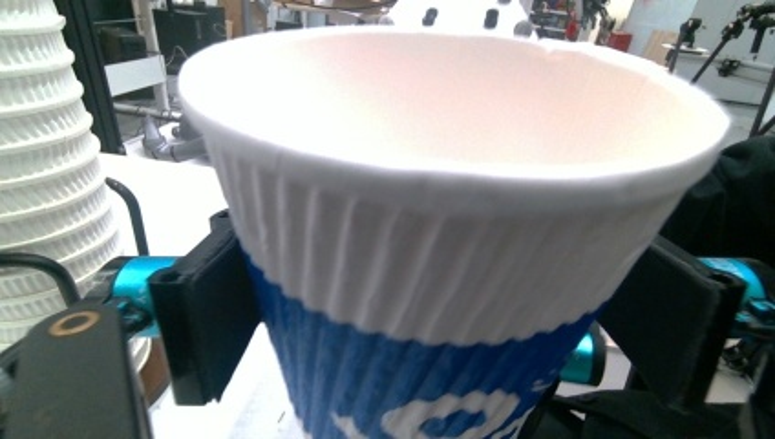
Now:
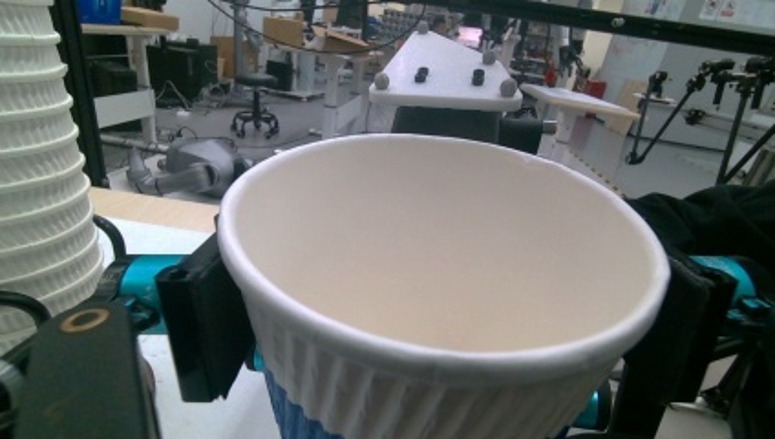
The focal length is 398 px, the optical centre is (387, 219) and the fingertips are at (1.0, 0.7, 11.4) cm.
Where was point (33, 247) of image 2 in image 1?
[47, 209]
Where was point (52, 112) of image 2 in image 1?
[52, 68]
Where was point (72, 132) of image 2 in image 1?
[77, 90]
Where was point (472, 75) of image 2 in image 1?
[485, 17]
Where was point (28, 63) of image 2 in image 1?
[22, 13]
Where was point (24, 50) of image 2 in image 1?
[17, 0]
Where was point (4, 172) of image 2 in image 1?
[9, 132]
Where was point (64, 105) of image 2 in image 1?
[66, 60]
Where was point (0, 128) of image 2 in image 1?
[2, 85]
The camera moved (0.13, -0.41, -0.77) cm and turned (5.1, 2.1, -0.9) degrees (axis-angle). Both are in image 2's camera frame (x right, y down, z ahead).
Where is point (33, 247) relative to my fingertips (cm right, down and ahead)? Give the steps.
In image 1: (47, 209)
Lens distortion: small, but there's too little parallax to triangulate reliably
Depth: about 18.0 cm
Right of the camera: about -16.2 cm
Down from the camera: about 1.3 cm
From the fingertips = (right, down, depth) - fingertips = (-16.2, 1.3, 18.0) - (1.0, 0.7, 11.4) = (-17.2, 0.6, 6.6) cm
Would closing now pinch that exact spot? no
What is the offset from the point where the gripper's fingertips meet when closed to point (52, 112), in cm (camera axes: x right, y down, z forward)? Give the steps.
In image 1: (52, 68)
Lens distortion: small
Corrected for the turn = (52, 68) rotated by (-5.1, -2.1, 0.9) degrees = (39, 98)
Parallax in y = 98 - 112 = -14 px
Pixels from centre = 98 - 219 = -121 px
Depth = (focal length * move down - pixels from centre * move ahead) / parallax = (398 * (-0.41) - (-121) * (-0.77)) / (-14) = (-163.18 - 93.17) / (-14) = -256.35 / (-14) = 18.3 cm
Right of the camera: about -15.6 cm
Down from the camera: about -5.0 cm
From the fingertips = (right, down, depth) - fingertips = (-15.6, -5.0, 18.3) - (1.0, 0.7, 11.4) = (-16.6, -5.7, 6.9) cm
Would closing now pinch that exact spot? no
